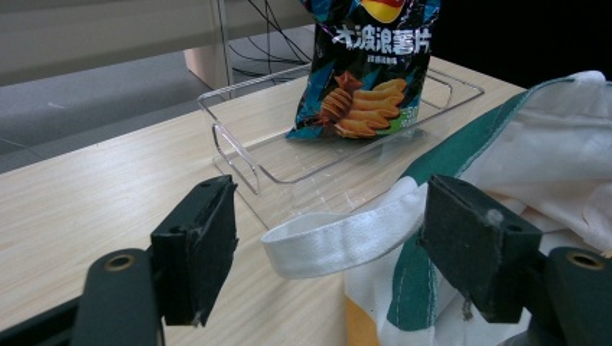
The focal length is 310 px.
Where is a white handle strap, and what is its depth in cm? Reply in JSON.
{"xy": [339, 241], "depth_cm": 15.3}
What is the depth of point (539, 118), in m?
0.226
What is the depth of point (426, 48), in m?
0.309
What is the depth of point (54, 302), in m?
0.223
